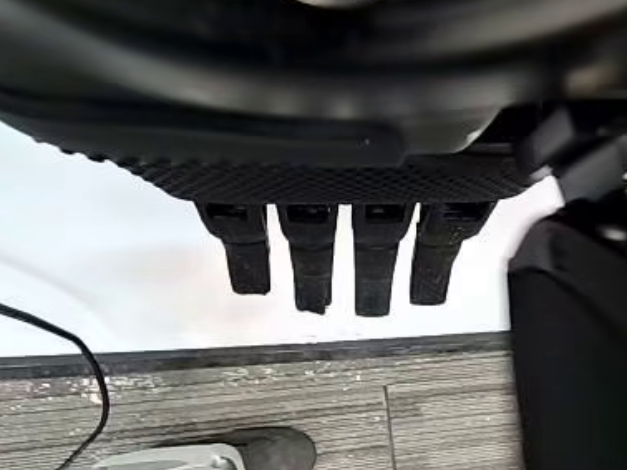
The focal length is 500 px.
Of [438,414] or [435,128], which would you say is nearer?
[435,128]

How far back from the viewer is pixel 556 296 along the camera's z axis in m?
0.064

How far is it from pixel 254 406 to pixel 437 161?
54.2cm

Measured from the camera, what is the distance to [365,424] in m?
0.581

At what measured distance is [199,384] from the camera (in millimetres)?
571

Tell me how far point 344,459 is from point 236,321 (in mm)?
217

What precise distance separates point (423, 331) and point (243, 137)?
551 mm

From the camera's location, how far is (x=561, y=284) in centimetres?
6.4

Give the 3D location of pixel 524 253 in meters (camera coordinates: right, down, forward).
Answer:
(0.032, 0.003, 0.075)

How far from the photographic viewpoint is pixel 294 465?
1.797 ft

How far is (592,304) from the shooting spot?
0.060 meters

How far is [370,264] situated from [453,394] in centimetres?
53.4

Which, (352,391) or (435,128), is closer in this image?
(435,128)

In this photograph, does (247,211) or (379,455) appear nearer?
(247,211)

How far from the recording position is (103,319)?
489mm

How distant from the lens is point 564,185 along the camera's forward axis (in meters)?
0.065

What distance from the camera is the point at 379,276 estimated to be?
148mm

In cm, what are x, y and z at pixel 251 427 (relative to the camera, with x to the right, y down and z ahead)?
(-7.1, 22.1, 56.3)

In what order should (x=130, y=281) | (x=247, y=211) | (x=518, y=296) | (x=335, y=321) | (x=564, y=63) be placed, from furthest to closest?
(x=335, y=321), (x=130, y=281), (x=247, y=211), (x=518, y=296), (x=564, y=63)

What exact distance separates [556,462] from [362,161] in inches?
2.23

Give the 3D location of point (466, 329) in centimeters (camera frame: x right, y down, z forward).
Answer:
(18.4, 11.3, 57.8)

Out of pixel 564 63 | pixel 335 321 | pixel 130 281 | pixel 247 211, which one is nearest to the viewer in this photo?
pixel 564 63

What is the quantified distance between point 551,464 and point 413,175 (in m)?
0.052
